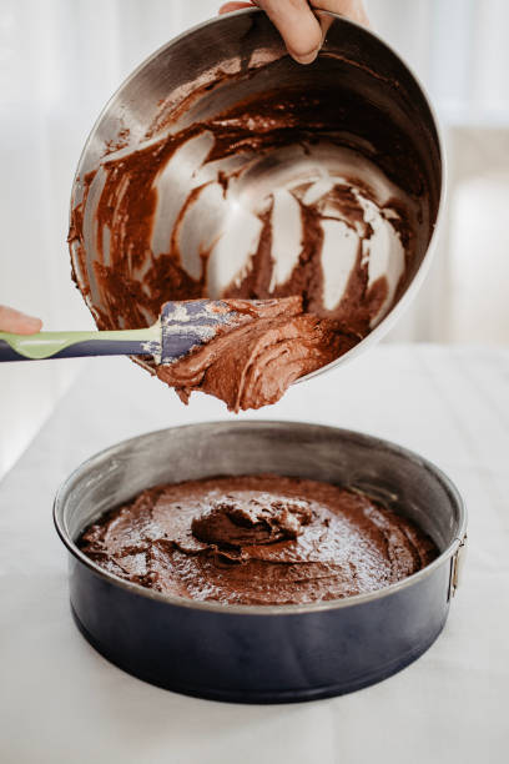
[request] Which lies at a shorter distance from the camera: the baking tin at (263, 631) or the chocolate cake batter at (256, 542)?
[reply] the baking tin
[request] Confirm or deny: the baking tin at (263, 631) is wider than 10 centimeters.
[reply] yes
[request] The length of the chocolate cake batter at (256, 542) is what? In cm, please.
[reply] 24.6 centimeters
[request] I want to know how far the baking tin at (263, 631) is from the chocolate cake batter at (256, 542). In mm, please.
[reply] 130 millimeters
